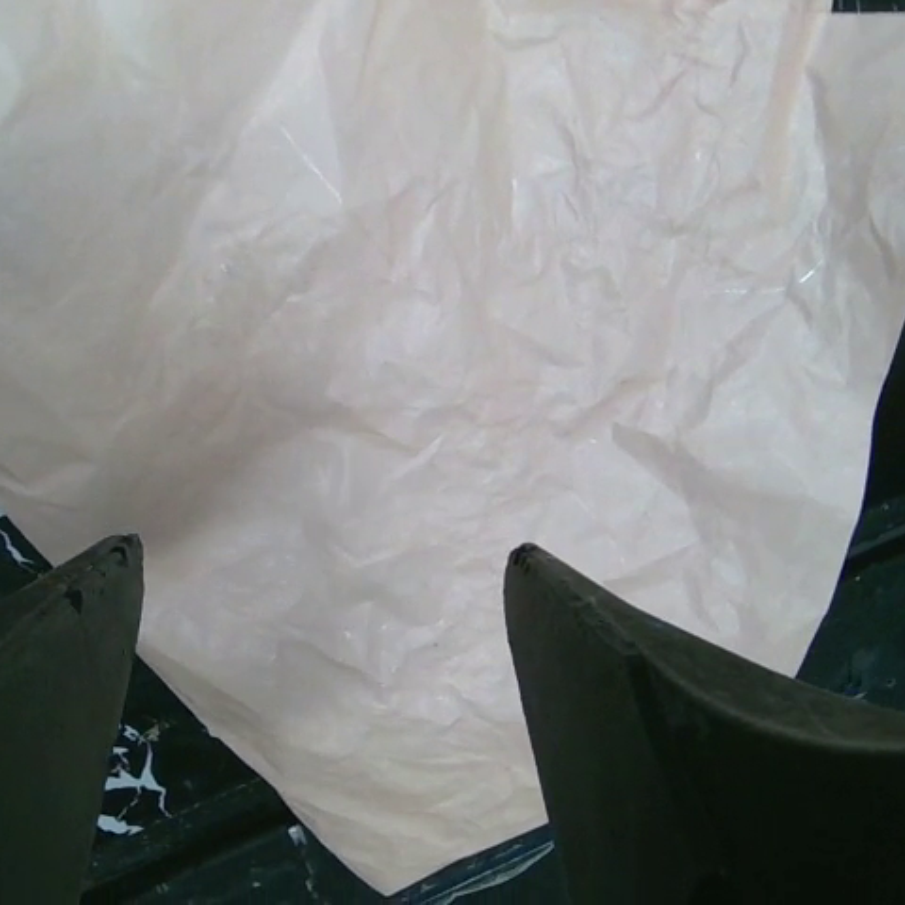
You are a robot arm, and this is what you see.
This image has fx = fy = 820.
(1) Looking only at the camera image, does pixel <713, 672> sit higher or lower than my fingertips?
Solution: lower
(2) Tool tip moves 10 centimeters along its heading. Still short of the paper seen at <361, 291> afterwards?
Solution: nope
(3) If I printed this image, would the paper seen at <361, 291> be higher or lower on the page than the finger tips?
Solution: higher
